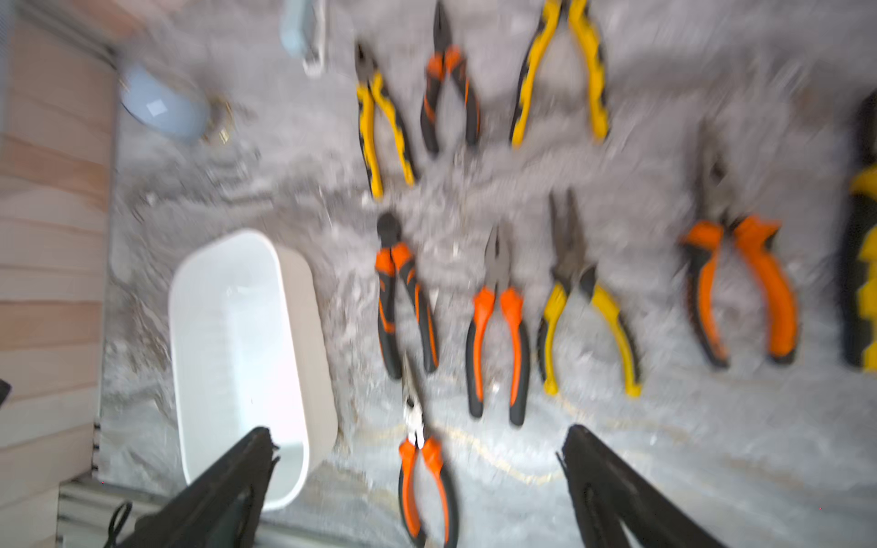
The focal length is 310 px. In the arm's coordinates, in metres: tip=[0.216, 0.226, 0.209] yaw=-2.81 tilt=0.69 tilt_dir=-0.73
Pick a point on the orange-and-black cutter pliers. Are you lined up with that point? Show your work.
Orange-and-black cutter pliers: at (723, 215)
Spot straight below the gripper: (505, 358)
Offset right in the picture ≈ 0.157 m
Offset up in the picture ≈ 0.105 m
Picture right, in the arm's axes = (cos(yaw), sin(yaw)) = (cos(-2.81), sin(-2.81)) = (-0.946, -0.326)
Picture up, in the arm's axes = (-sin(yaw), cos(yaw)) = (0.326, -0.946)
Move = offset right × picture right + offset up × picture up = 0.157 × (-0.946, -0.326) + 0.105 × (0.326, -0.946) = (-0.114, -0.151) m
Goal = tip + move = (0.216, 0.226) + (-0.114, -0.151) = (0.102, 0.075) m
Distance to move = √((-0.114)² + (-0.151)²) = 0.189 m
Lined up (within 0.02 m)? 0.189 ≥ 0.02, so no
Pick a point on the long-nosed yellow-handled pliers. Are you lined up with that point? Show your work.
Long-nosed yellow-handled pliers: at (573, 271)
Spot straight below the gripper: (505, 358)
Offset right in the picture ≈ 0.060 m
Offset up in the picture ≈ 0.072 m
Picture right, in the arm's axes = (cos(yaw), sin(yaw)) = (cos(-2.81), sin(-2.81)) = (-0.946, -0.326)
Picture up, in the arm's axes = (-sin(yaw), cos(yaw)) = (0.326, -0.946)
Move = offset right × picture right + offset up × picture up = 0.060 × (-0.946, -0.326) + 0.072 × (0.326, -0.946) = (-0.033, -0.088) m
Goal = tip + move = (0.216, 0.226) + (-0.033, -0.088) = (0.183, 0.138) m
Distance to move = √((-0.033)² + (-0.088)²) = 0.094 m
Lined up (within 0.02 m)? 0.094 ≥ 0.02, so no
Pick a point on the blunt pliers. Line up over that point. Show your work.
Blunt pliers: at (372, 92)
Spot straight below the gripper: (505, 358)
Offset right in the picture ≈ -0.131 m
Offset up in the picture ≈ 0.260 m
Picture right, in the arm's axes = (cos(yaw), sin(yaw)) = (cos(-2.81), sin(-2.81)) = (-0.946, -0.326)
Picture up, in the arm's axes = (-sin(yaw), cos(yaw)) = (0.326, -0.946)
Move = offset right × picture right + offset up × picture up = -0.131 × (-0.946, -0.326) + 0.260 × (0.326, -0.946) = (0.209, -0.203) m
Goal = tip + move = (0.216, 0.226) + (0.209, -0.203) = (0.425, 0.023) m
Distance to move = √(0.209² + (-0.203)²) = 0.291 m
Lined up to begin with (within 0.02 m)? 0.291 ≥ 0.02, so no
